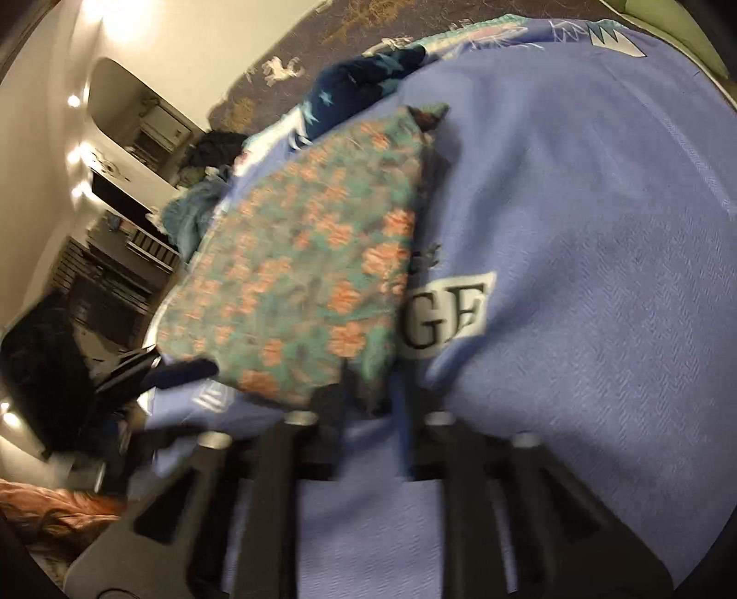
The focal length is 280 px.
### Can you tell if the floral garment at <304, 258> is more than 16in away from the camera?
nope

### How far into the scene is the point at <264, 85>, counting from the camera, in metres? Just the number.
1.04

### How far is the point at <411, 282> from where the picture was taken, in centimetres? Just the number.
14

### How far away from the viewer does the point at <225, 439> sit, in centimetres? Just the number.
7

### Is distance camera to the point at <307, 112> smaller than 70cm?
yep

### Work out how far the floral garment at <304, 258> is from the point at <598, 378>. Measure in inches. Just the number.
7

